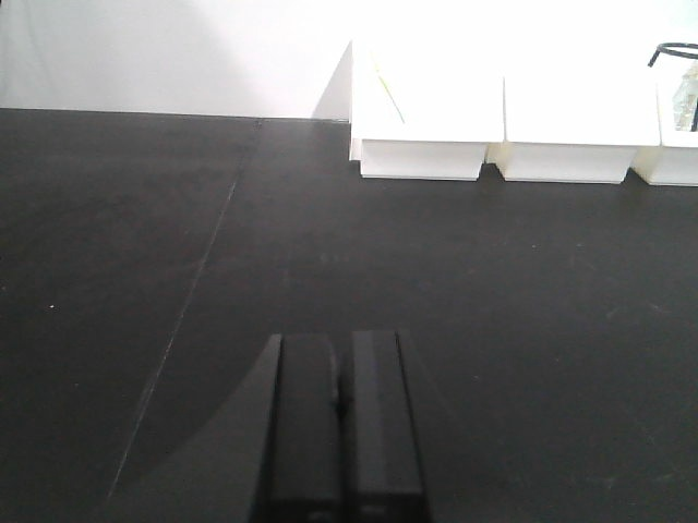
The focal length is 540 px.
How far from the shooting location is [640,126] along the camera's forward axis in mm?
558

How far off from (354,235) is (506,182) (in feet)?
0.69

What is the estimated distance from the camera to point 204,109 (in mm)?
770

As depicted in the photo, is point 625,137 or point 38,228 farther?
point 625,137

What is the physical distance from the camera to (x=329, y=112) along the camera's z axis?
0.76 metres

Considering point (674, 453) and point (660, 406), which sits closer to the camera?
point (674, 453)

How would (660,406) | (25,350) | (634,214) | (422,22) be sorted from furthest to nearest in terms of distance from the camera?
(422,22) → (634,214) → (25,350) → (660,406)

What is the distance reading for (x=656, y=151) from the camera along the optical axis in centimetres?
58.3

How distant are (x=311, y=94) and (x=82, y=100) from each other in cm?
32.3

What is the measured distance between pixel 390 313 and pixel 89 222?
0.29 meters

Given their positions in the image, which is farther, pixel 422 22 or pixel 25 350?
pixel 422 22

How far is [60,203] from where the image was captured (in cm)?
52.3

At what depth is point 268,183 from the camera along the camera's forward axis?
578mm

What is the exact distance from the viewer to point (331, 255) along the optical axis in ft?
1.50

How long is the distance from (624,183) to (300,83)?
1.404ft

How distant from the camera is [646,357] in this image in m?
0.36

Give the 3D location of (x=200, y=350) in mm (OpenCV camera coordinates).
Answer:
(-90, 73, 353)

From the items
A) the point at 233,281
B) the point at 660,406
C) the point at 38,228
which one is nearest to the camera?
the point at 660,406

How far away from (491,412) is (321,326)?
12.5 cm

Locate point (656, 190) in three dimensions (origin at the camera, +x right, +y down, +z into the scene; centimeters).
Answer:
(34.3, -5.3, 58.7)

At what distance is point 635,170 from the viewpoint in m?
0.62

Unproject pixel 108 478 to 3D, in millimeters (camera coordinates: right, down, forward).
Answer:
(-115, 120, 271)

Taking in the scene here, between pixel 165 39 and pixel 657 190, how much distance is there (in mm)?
628
